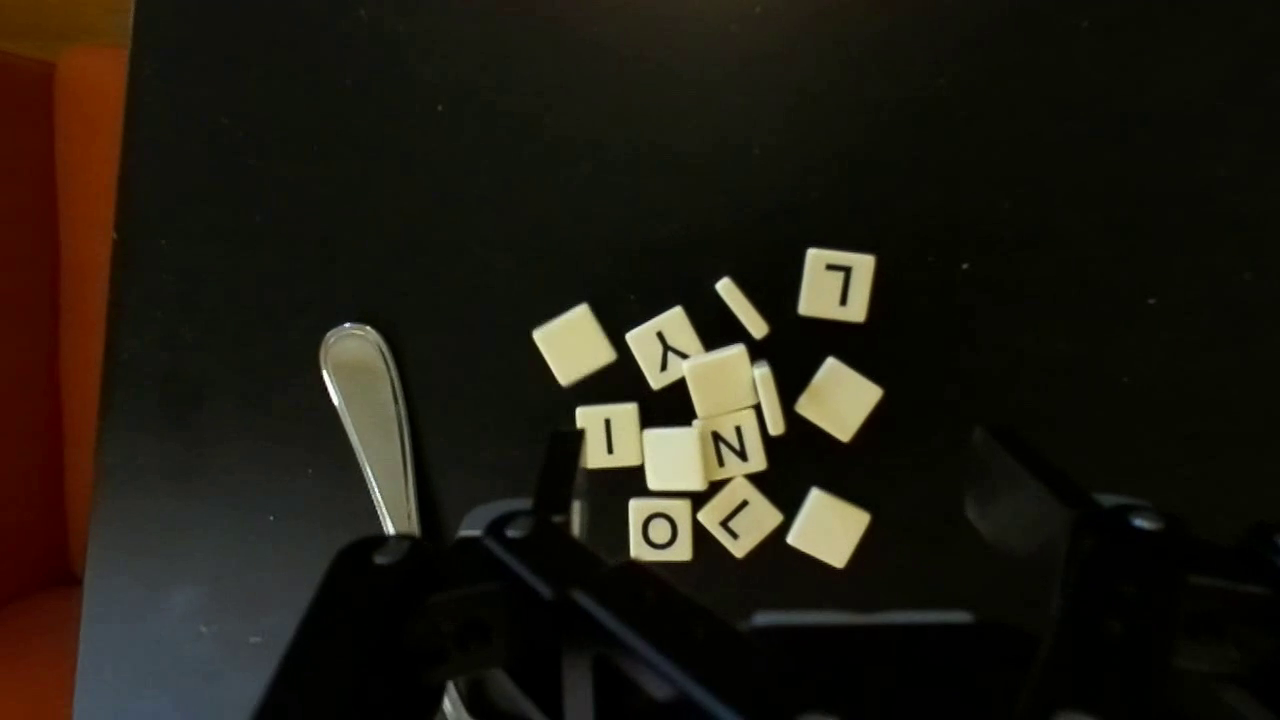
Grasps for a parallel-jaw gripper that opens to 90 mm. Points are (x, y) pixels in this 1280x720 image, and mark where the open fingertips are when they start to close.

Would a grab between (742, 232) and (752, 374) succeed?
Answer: No

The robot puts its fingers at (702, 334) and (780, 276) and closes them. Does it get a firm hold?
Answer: Yes

